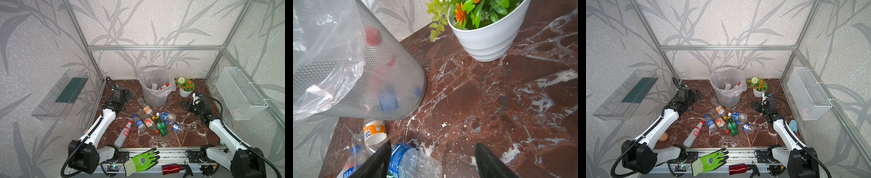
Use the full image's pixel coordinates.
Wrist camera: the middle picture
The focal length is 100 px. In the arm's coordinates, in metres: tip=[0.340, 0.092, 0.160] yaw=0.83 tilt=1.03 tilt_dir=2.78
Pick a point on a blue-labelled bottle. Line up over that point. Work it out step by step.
Blue-labelled bottle: pixel (410, 160)
Where the gripper would land: (468, 143)
Error right in the picture ~ -0.113 m
Error up in the picture ~ -0.028 m
Picture right, in the arm's axes = (cos(yaw), sin(yaw)) = (cos(0.83), sin(0.83)) = (0.675, 0.738)
Picture up, in the arm's axes = (-sin(yaw), cos(yaw)) = (-0.738, 0.675)
Move = error right * picture right + error up * picture up = -0.113 * (0.675, 0.738) + (-0.028) * (-0.738, 0.675) = (-0.056, -0.102) m
New position = tip + move = (0.340, 0.092) + (-0.056, -0.102) = (0.284, -0.010) m
Distance to move = sqrt((-0.056)**2 + (-0.102)**2) = 0.116 m
Already lined up (within 0.02 m)? 0.116 >= 0.02, so no
